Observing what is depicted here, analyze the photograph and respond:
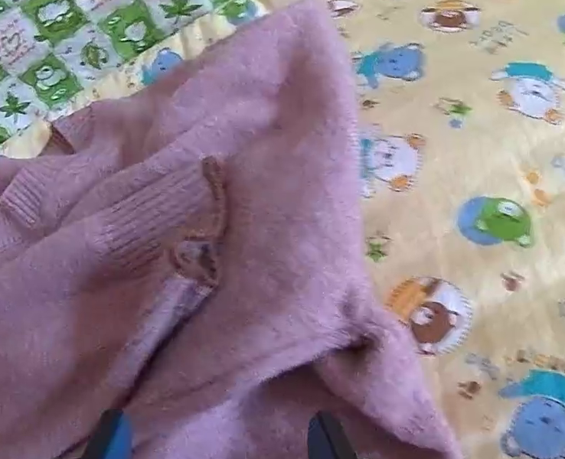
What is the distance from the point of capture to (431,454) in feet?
0.44

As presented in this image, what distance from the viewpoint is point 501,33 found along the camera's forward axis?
7.78 inches

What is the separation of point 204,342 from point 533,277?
125 mm

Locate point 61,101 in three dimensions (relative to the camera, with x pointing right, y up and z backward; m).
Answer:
(-0.170, 0.108, -0.338)

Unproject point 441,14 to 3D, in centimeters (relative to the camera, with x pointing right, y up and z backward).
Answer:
(8.5, 11.3, -22.0)

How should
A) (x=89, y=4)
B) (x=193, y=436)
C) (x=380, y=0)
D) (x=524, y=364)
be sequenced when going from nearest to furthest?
(x=524, y=364)
(x=193, y=436)
(x=380, y=0)
(x=89, y=4)

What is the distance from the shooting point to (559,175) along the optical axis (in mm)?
166

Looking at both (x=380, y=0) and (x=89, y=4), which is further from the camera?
(x=89, y=4)

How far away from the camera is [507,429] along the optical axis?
135mm

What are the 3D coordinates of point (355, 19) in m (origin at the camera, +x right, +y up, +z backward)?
(0.044, 0.120, -0.249)

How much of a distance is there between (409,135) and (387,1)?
4.17 inches

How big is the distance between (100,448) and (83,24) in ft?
0.99

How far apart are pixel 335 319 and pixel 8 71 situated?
308mm

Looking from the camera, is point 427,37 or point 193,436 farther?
point 427,37

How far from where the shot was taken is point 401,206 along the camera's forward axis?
18.7 centimetres

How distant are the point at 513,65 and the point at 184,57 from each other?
20.7cm

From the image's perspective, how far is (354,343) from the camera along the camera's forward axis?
15.7 centimetres

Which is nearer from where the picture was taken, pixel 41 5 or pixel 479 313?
pixel 479 313

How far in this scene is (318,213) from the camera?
0.553ft

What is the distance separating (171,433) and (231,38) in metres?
0.19

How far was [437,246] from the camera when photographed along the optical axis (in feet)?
0.58

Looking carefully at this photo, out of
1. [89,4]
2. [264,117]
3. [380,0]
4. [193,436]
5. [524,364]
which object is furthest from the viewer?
[89,4]

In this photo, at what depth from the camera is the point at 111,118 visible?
10.63 inches
